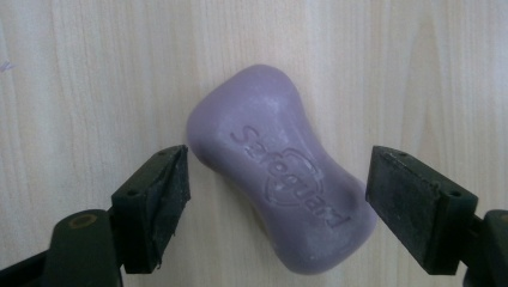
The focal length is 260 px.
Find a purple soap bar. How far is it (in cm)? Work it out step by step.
Pixel: (253, 140)
Opposite edges: (221, 87), (344, 259)
Apparent size = √((344 - 221)² + (259 - 87)²) = 211 px
Physical size ≈ 9.4 cm
Distance = focal length · physical size / apparent size = 260 · 9.4 / 211 = 11.6 cm
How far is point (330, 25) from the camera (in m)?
0.137
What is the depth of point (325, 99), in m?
0.141
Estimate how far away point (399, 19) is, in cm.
14.2
